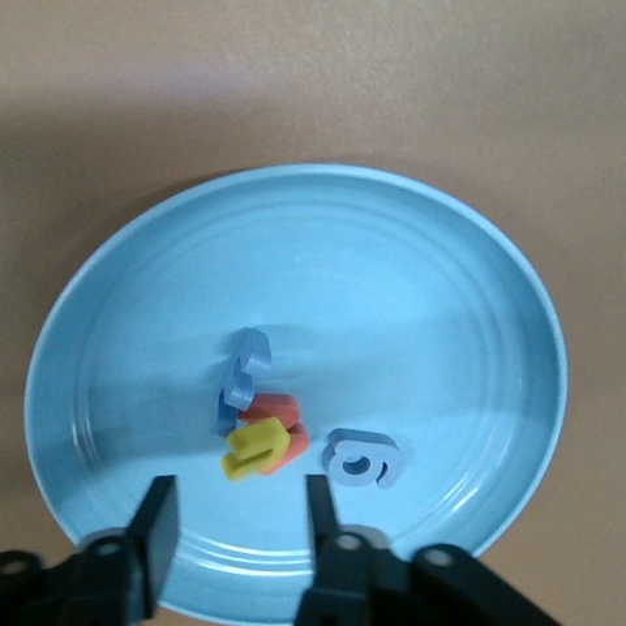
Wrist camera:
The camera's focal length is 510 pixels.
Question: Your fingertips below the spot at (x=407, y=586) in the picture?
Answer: No

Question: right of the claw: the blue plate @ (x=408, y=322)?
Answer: Yes

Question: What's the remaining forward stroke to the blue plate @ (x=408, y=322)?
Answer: 4 centimetres

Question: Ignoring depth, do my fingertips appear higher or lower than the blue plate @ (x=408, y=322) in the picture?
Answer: Lower

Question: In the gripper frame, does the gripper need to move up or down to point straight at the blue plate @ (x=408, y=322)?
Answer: Up

